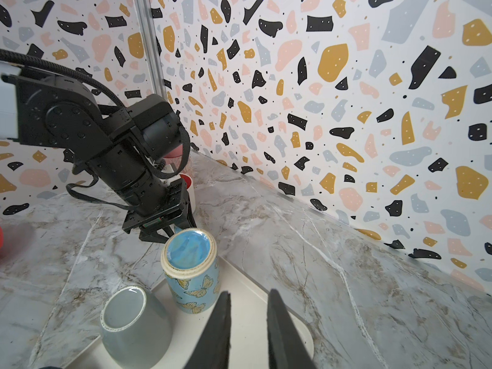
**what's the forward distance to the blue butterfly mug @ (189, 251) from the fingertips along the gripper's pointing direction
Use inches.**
6.9 in

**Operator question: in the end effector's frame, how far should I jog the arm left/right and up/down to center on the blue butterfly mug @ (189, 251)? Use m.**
0.094 m to the left, then 0.141 m down

